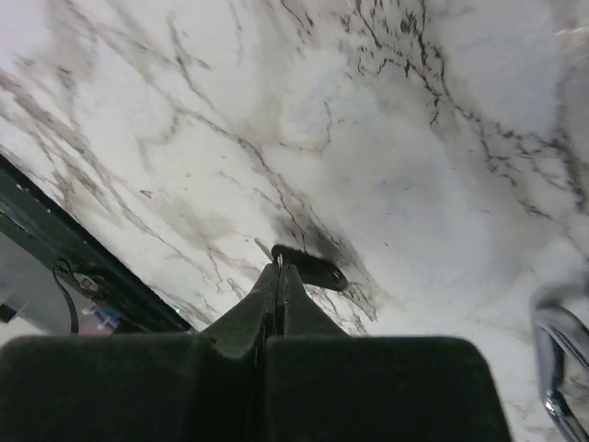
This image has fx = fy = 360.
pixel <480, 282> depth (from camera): 6 in
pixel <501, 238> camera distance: 5 in
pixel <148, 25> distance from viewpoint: 5 in
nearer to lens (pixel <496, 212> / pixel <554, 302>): Pixel <496, 212>
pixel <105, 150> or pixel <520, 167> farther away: Pixel <105, 150>
